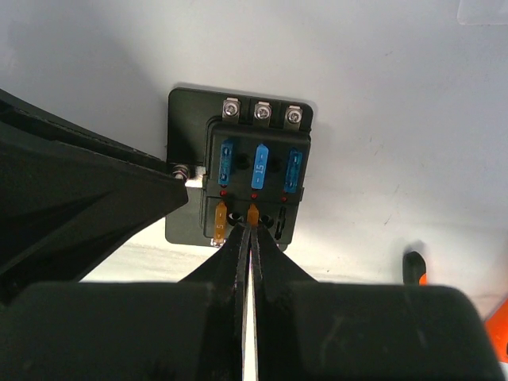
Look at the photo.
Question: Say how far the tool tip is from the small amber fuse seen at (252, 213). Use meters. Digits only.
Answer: 0.009

